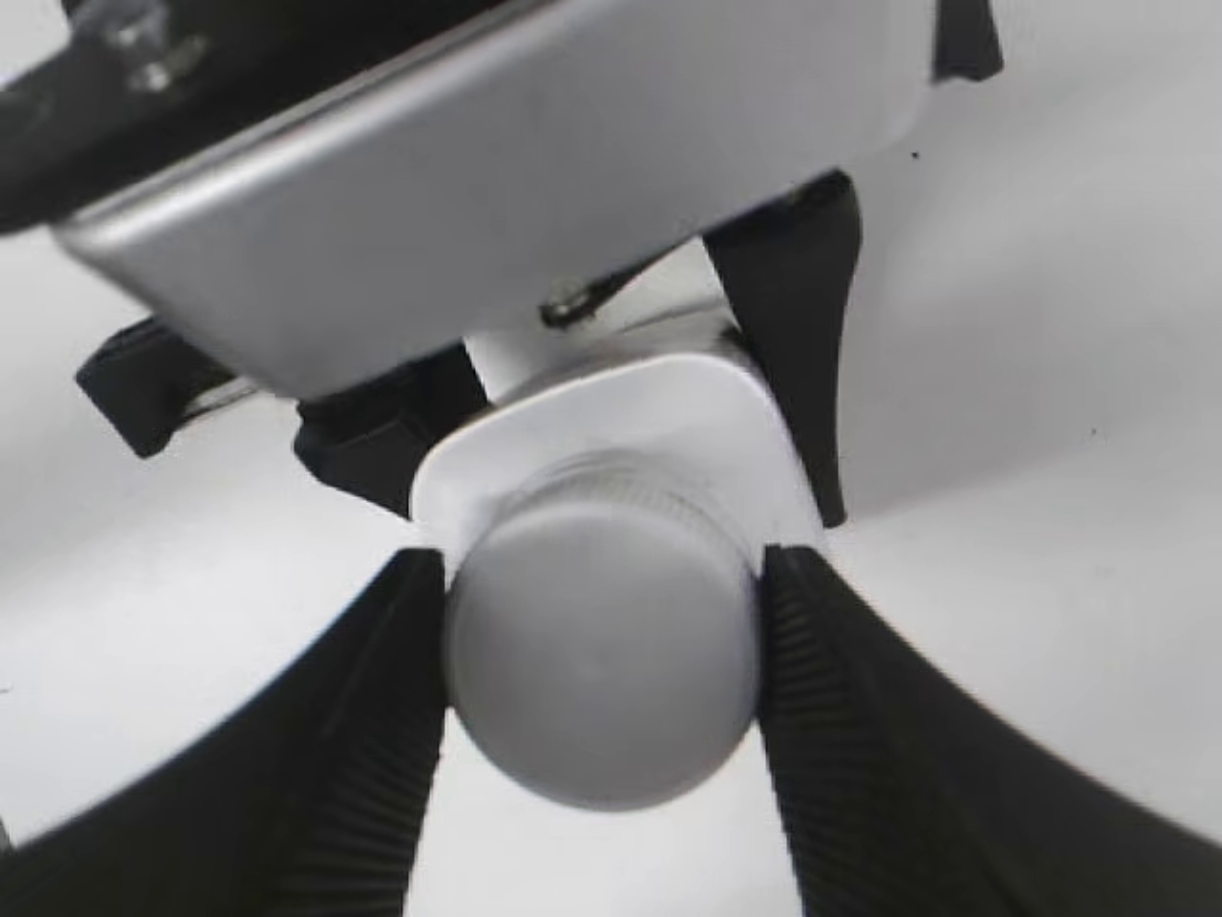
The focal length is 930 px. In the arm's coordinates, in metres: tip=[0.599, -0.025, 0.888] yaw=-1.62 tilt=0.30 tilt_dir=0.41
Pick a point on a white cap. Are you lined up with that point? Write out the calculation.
White cap: pixel (602, 660)
Where the gripper would land: (606, 620)
Offset right in the image: about 0.002 m
Offset up in the image: about 0.004 m
Image right, in the arm's axes = (cos(yaw), sin(yaw)) = (cos(-1.62), sin(-1.62)) = (-0.049, -0.999)
Image up, in the arm's axes = (-sin(yaw), cos(yaw)) = (0.999, -0.049)
Move = offset right * image right + offset up * image up = 0.002 * (-0.049, -0.999) + 0.004 * (0.999, -0.049) = (0.004, -0.002) m
New position = tip + move = (0.599, -0.025) + (0.004, -0.002) = (0.603, -0.027) m
Length of the move = sqrt(0.004^2 + (-0.002)^2) = 0.004 m
Lined up (within 0.02 m)? 0.004 < 0.02, so yes
